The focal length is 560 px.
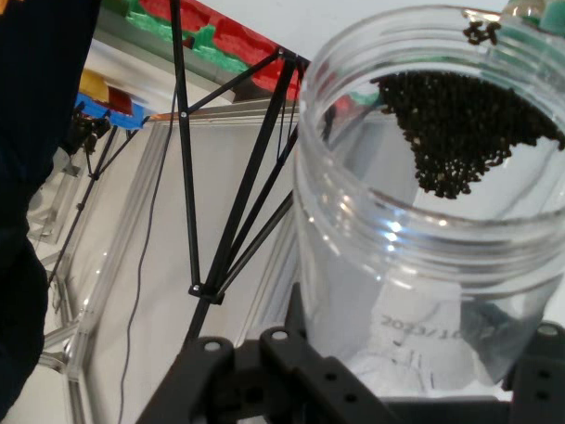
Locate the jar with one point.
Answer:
(424, 265)

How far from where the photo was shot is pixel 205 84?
1.271 m

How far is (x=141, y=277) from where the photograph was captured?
2001 millimetres

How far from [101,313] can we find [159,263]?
56.4cm

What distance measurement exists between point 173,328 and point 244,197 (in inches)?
33.41

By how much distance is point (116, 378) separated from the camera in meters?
1.907

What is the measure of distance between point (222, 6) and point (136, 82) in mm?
811

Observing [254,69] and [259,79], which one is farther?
[259,79]

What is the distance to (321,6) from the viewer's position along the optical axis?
2.043 ft

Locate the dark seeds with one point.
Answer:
(460, 128)

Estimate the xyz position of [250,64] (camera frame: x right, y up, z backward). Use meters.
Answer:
(-0.061, 0.287, -1.092)

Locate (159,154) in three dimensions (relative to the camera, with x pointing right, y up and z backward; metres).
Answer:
(-0.503, 0.235, -2.293)

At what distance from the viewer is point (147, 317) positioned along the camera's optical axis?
6.045ft

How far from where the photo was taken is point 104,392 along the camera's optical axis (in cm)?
197.2

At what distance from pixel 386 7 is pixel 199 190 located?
4.388 feet

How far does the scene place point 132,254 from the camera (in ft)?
7.194

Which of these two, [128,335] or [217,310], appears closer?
[217,310]

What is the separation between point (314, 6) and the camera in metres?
0.630

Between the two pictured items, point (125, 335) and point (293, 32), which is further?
point (125, 335)
